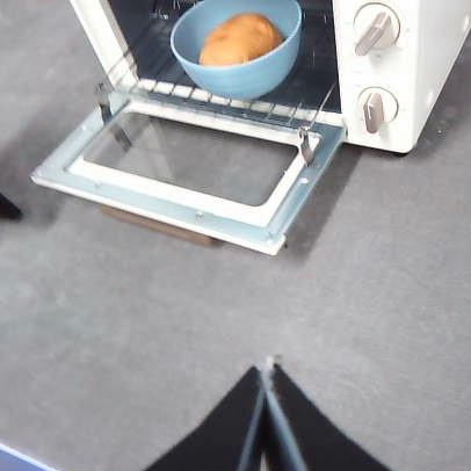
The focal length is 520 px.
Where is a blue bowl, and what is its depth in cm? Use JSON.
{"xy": [245, 81], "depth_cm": 45.5}
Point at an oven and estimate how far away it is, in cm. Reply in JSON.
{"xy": [168, 151], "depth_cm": 60.8}
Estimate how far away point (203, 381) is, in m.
0.440
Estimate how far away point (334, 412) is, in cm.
40.5
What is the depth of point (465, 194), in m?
0.496
